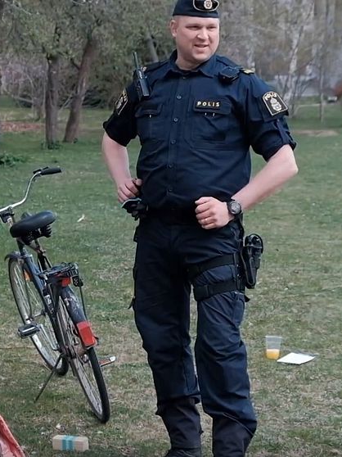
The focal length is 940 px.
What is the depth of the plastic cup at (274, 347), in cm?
595.7
